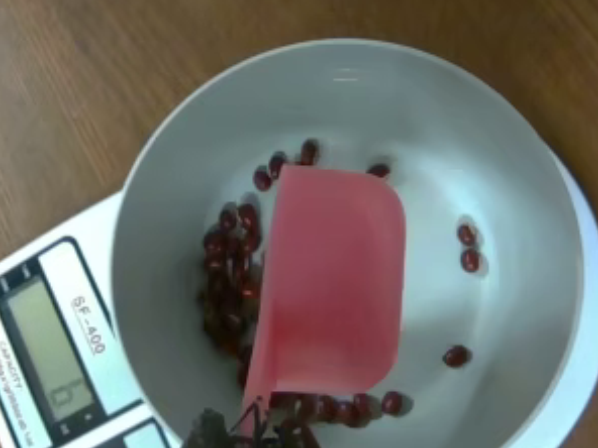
How wide should I open the fingers to get around the pink scoop seen at (324, 352) in metres?
Looks like 0.03 metres.
Judging from the image, how far is the display seen at (41, 329) from the pink scoop seen at (324, 352) in metres?
Approximately 0.15 metres.
Give me the direct distance from the scale seen at (87, 442) to the bowl seen at (396, 109). Use metres.
Looks like 0.16 metres.
What is the maximum extent of the pink scoop seen at (324, 352) in metres?
It's 0.05 metres long.
From where this photo was taken, how far away is the display seen at (41, 329) in metres?
Estimated at 0.24 metres.
